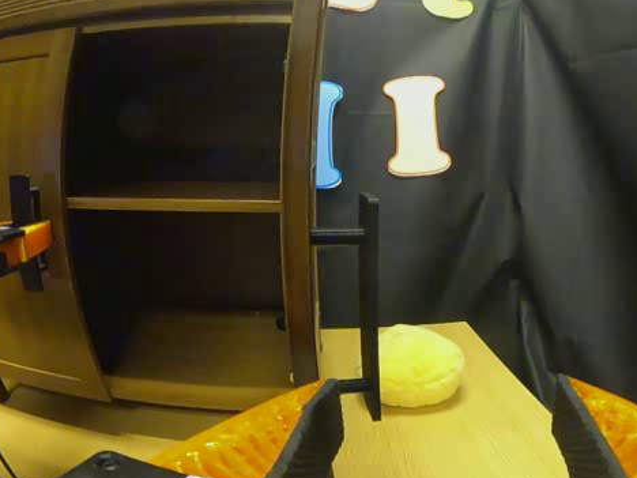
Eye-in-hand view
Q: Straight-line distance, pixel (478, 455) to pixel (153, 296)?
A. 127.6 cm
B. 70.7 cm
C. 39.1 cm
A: B.
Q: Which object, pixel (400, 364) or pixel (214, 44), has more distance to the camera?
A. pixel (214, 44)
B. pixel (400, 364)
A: B.
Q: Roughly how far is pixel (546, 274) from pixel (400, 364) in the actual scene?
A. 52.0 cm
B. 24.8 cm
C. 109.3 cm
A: A.
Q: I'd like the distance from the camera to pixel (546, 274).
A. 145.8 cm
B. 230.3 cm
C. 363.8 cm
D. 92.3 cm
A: D.
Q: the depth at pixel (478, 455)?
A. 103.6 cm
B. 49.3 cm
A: B.
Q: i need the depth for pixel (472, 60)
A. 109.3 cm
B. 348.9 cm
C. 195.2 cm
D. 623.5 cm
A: A.
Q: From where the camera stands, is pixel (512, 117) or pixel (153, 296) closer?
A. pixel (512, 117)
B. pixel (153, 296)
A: B.
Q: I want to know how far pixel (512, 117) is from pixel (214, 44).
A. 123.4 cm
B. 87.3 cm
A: B.
